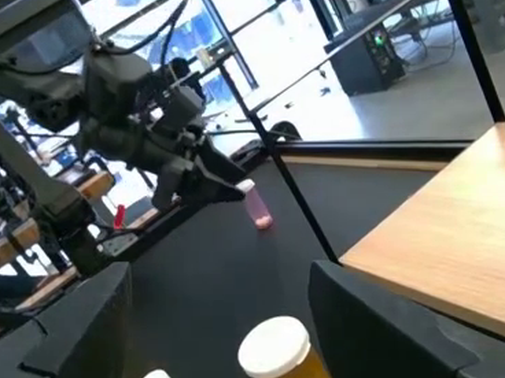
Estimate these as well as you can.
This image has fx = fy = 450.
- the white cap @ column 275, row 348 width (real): 4.3 cm
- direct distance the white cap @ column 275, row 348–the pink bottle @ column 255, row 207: 34.4 cm
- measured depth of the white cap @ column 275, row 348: 26.2 cm
